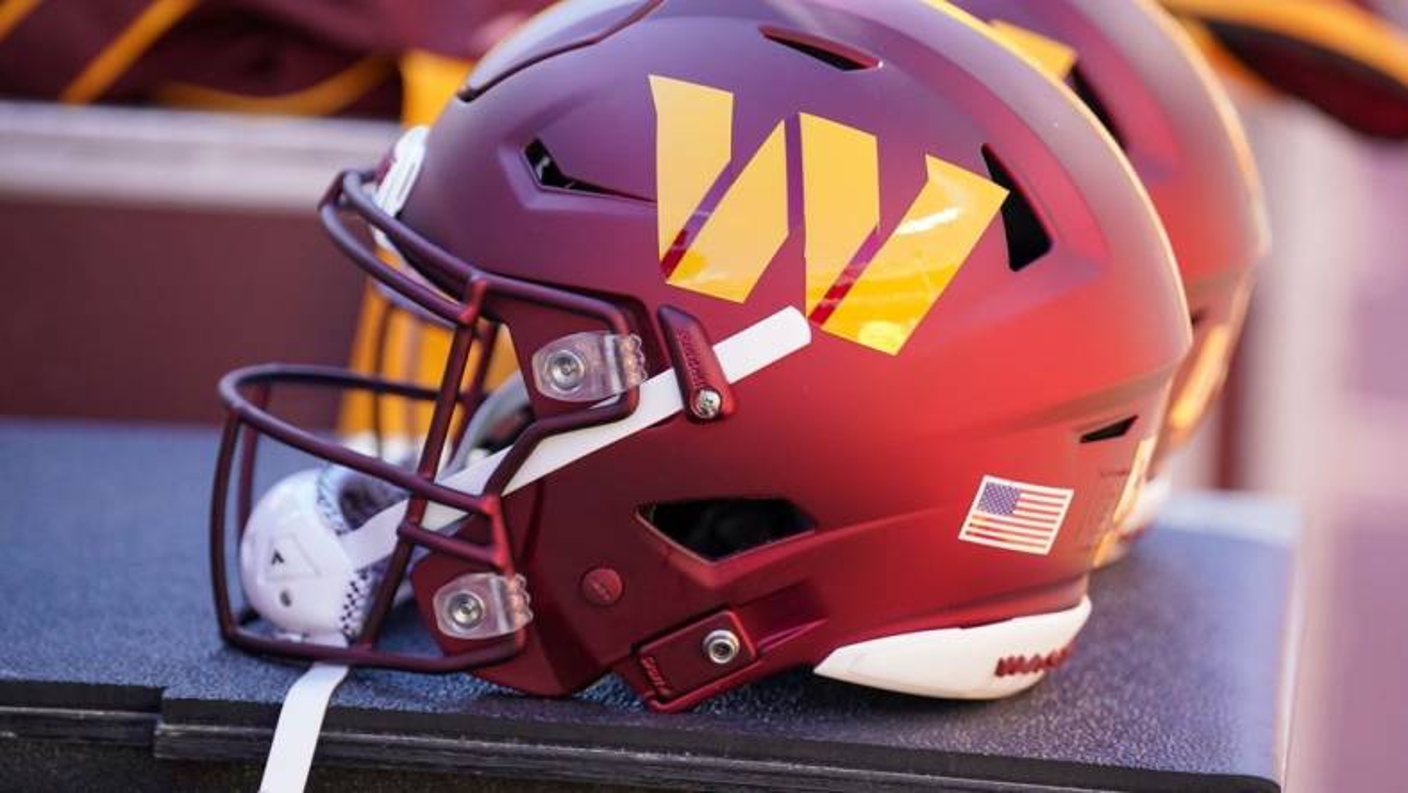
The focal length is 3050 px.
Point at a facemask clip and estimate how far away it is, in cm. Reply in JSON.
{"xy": [588, 367], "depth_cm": 110.6}
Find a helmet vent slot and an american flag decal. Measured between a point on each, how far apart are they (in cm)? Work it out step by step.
Helmet vent slot: at (726, 524), depth ≈ 120.3 cm
American flag decal: at (1015, 515), depth ≈ 112.9 cm
Offset in the image plane ≈ 10.7 cm
Depth offset = 120.3 − 112.9 = 7.4 cm
Total distance = √(offset in the image plane² + depth offset²) = √(10.7² + 7.4²) = 13.0 cm
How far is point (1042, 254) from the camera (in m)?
1.119
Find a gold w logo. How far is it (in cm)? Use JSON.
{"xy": [833, 217], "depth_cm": 109.5}
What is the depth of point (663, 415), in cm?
110.3
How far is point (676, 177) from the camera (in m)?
1.103
